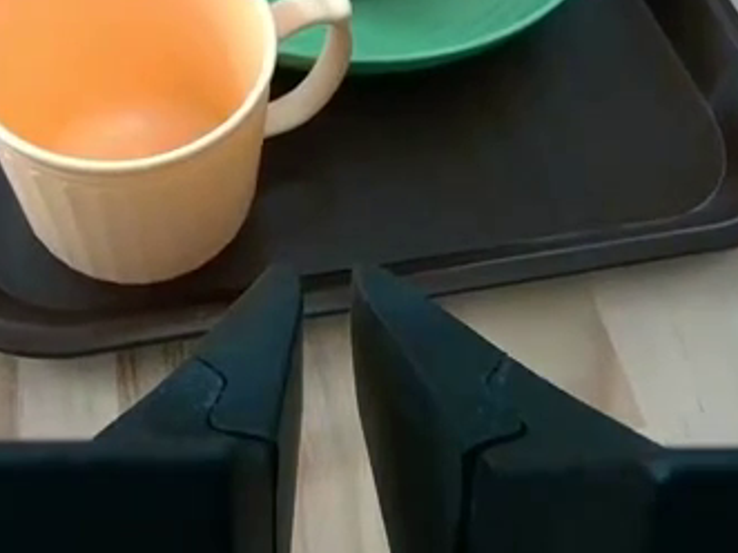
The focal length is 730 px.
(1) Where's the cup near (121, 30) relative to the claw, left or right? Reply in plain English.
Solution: I'd say left.
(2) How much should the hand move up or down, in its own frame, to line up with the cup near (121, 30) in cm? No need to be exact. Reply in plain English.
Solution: That's 2 cm up, gripper frame.
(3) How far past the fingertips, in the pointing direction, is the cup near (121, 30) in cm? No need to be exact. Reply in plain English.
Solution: Roughly 14 cm ahead of the tips.
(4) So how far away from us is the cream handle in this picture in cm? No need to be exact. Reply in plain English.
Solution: I'd estimate 22 cm.
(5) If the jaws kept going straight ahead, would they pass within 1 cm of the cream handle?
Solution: nope
